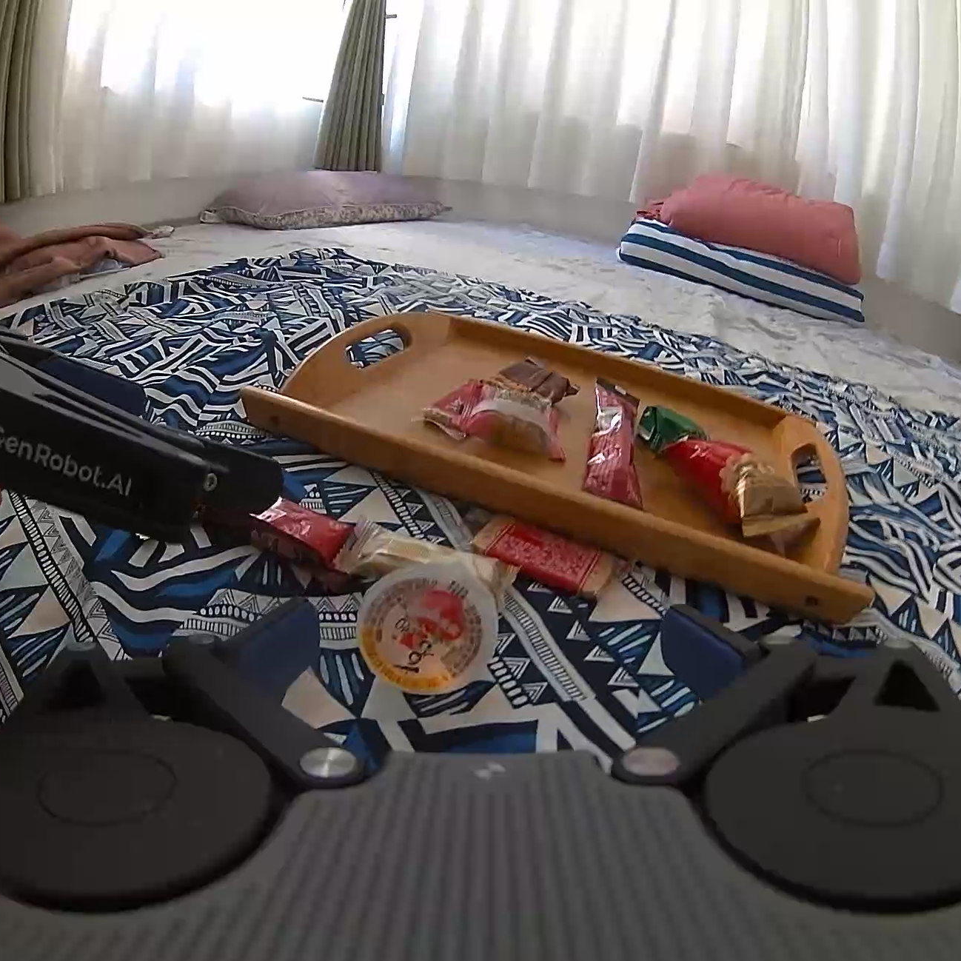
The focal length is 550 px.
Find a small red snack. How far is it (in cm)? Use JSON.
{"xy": [570, 566], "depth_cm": 24.5}
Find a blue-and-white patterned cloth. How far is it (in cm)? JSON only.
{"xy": [932, 512], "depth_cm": 34.2}
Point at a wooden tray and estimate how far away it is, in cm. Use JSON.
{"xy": [380, 439], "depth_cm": 29.2}
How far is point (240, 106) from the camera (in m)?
1.237
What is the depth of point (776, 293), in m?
1.135
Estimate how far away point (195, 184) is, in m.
1.252
